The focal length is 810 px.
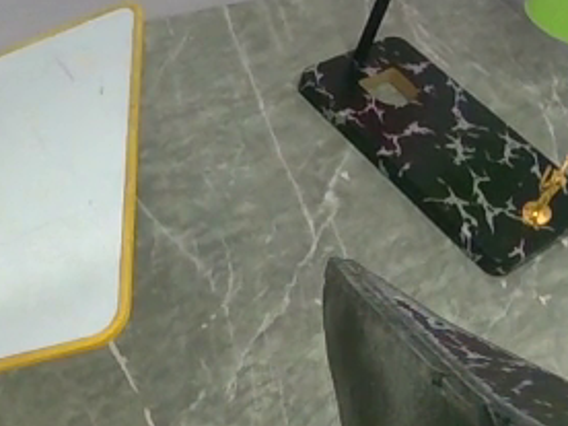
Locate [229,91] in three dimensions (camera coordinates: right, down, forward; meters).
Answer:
(-0.053, -0.116, 0.766)

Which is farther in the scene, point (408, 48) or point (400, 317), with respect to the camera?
point (408, 48)

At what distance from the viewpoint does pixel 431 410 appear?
0.337ft

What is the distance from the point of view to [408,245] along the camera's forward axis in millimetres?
693

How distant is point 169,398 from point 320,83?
1.158 ft

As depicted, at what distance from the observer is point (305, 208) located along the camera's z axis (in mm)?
694

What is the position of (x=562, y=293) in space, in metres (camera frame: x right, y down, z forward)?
(0.223, 0.064, 0.701)

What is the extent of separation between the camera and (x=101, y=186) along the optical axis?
49.2 centimetres

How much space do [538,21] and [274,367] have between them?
372mm

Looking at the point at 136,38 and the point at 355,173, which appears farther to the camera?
the point at 355,173

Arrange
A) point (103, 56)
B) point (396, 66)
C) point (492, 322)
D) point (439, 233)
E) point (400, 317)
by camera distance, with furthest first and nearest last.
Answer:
1. point (396, 66)
2. point (439, 233)
3. point (492, 322)
4. point (103, 56)
5. point (400, 317)

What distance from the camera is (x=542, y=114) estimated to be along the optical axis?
33.48 inches

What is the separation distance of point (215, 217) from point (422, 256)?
0.173 metres

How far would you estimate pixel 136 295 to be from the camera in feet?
1.964

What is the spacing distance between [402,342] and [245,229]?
54.9 centimetres

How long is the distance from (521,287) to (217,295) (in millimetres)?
253

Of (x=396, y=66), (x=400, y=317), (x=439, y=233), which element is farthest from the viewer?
(x=396, y=66)

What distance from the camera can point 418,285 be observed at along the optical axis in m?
0.670

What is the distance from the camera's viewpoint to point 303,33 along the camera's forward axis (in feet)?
2.784

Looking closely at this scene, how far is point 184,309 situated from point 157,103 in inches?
8.72

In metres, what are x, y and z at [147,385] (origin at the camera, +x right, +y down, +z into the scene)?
(-0.095, 0.119, 0.555)

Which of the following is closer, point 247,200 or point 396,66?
point 247,200

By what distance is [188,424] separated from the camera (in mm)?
545
